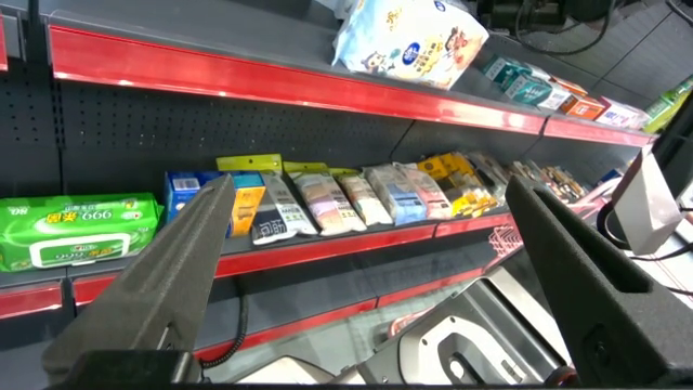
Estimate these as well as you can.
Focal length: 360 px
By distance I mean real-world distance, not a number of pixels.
<question>Distance between the spot at pixel (523, 86) and the spot at pixel (72, 113) please
Tell me briefly.</question>
<answer>Roughly 85.4 cm in a straight line.</answer>
<question>Judging by depth only, is the spot at pixel (523, 86) nearer to the viewer than the spot at pixel (478, 204)? Return a boolean.</question>
<answer>True</answer>
<question>The spot at pixel (72, 113) or the spot at pixel (341, 224): which one is nearer the camera? Answer in a sentence.</question>
<answer>The spot at pixel (72, 113) is nearer the lens.</answer>
<question>Which is nearer to the camera, would you say: the spot at pixel (341, 196) or the spot at pixel (485, 102)? Answer in a sentence.</question>
<answer>The nearer one is the spot at pixel (485, 102).</answer>
<question>Estimate the camera's range to the spot at pixel (245, 236). Answer in a sentence.</question>
<answer>The camera is 73.0 cm from the spot at pixel (245, 236).</answer>
